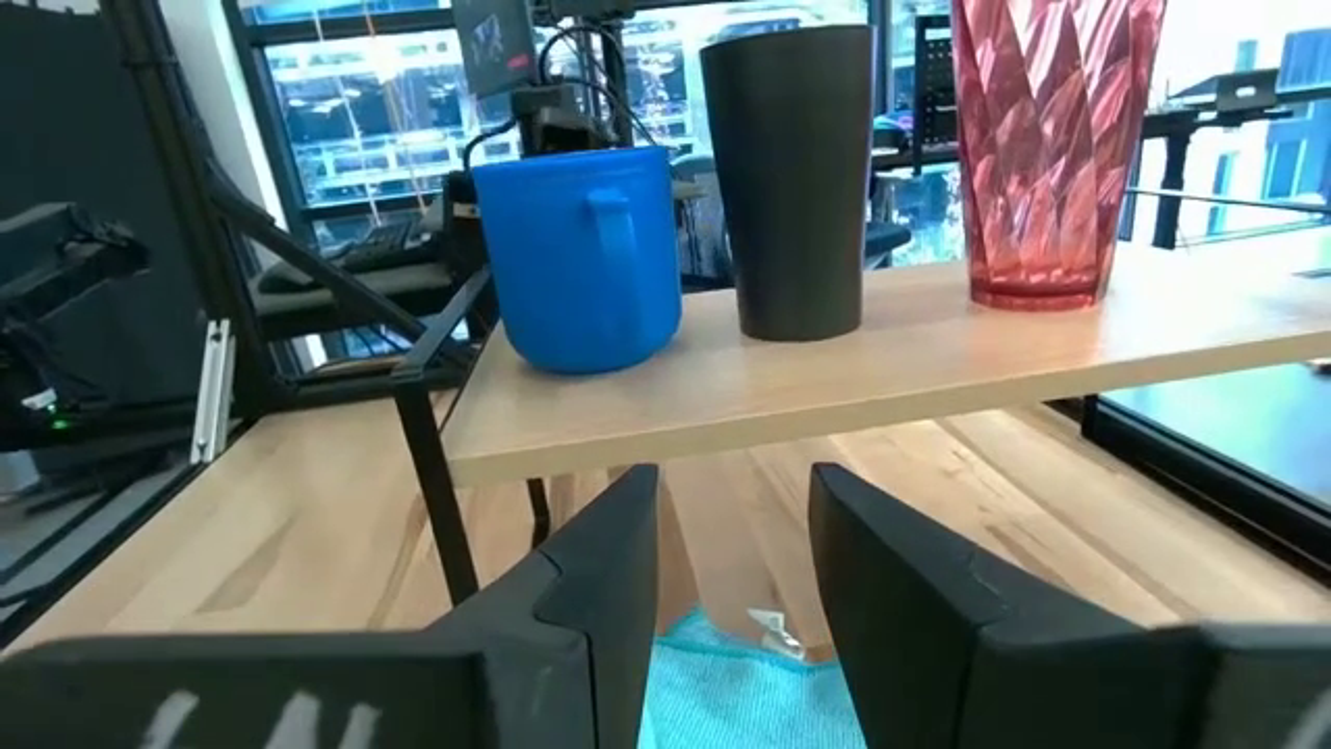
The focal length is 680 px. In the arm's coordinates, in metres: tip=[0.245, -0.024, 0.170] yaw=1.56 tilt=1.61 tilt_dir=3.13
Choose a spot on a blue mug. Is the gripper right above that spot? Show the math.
Blue mug: pixel (581, 256)
Where the gripper would land: below the picture
Gap right in the picture ≈ -0.047 m
Gap up in the picture ≈ 0.169 m
Picture right, in the arm's axes = (cos(yaw), sin(yaw)) = (cos(1.56), sin(1.56)) = (0.011, 1.000)
Picture up, in the arm's axes = (-sin(yaw), cos(yaw)) = (-1.000, 0.011)
Move = gap right · picture right + gap up · picture up = -0.047 · (0.011, 1.000) + 0.169 · (-1.000, 0.011) = (-0.170, -0.045) m
Target = tip + move = (0.245, -0.024) + (-0.170, -0.045) = (0.075, -0.069) m
Length of the move = √((-0.170)² + (-0.045)²) = 0.176 m
Lined up (within 0.02 m)? 0.176 ≥ 0.02, so no
